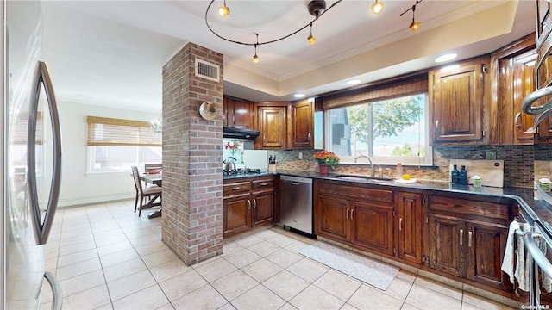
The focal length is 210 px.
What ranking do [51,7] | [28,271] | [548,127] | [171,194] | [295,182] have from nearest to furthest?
[28,271] < [548,127] < [51,7] < [171,194] < [295,182]

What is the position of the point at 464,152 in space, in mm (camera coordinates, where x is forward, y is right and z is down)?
(2285, 2090, -24)

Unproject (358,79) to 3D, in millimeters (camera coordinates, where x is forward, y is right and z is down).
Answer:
(2635, 1053, -965)

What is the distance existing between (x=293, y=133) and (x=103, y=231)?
3.46 metres

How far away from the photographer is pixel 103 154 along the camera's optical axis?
5109 millimetres

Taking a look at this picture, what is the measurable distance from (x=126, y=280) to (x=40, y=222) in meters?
1.67

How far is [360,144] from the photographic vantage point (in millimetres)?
3182

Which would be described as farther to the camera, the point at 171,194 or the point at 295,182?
the point at 295,182

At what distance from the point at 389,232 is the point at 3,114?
273 centimetres

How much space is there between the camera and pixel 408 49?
2100 mm

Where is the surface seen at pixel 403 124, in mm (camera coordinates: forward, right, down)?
(2777, 1715, -413)

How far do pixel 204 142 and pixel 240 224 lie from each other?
51.0 inches

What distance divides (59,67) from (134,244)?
8.92 feet

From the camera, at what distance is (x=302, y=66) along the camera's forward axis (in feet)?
9.68

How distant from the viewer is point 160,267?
2230 millimetres

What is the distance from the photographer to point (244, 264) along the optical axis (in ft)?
7.48

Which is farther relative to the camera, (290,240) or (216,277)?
(290,240)

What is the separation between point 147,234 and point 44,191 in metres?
2.48

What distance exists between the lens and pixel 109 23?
6.40ft

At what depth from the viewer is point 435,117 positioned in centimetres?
222

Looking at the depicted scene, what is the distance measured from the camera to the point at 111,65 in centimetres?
288

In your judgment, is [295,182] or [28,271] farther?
[295,182]

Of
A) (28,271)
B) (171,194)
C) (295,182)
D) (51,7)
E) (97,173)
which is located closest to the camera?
(28,271)
